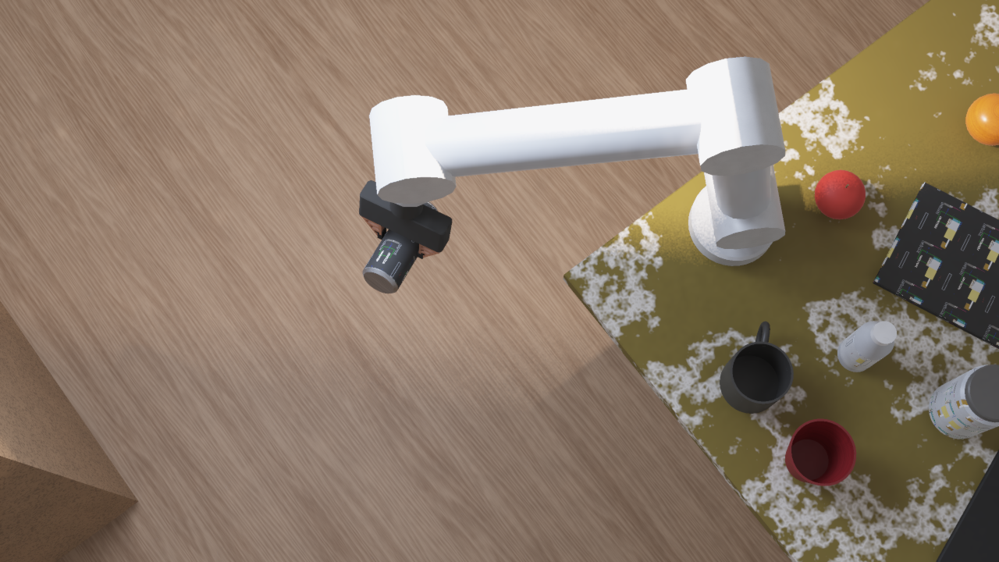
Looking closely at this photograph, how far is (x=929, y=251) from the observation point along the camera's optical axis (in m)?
1.793

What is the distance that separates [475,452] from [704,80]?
1.179 metres

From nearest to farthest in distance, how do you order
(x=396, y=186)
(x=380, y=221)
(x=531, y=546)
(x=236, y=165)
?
(x=396, y=186) < (x=380, y=221) < (x=531, y=546) < (x=236, y=165)

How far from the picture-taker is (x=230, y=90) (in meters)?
2.581

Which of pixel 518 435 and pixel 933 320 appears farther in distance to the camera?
pixel 518 435

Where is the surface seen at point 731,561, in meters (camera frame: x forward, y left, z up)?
(2.341, -0.428, -0.517)

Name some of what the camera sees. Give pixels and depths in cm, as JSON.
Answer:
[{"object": "mug", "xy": [756, 375], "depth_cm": 175.2}]

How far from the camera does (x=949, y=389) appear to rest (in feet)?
5.472

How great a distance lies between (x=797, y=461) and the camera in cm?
172.1

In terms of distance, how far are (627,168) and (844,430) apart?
39.30 inches

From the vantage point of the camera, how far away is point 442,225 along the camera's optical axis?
1.625 metres

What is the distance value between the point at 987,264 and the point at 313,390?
1.242 m

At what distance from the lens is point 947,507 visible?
1710 mm

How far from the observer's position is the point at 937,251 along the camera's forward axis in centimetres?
179.3

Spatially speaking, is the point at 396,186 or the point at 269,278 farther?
the point at 269,278

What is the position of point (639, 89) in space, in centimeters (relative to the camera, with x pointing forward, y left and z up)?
(258.2, -28.5, 39.0)

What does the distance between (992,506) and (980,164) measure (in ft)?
1.614

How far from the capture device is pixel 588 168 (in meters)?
2.538
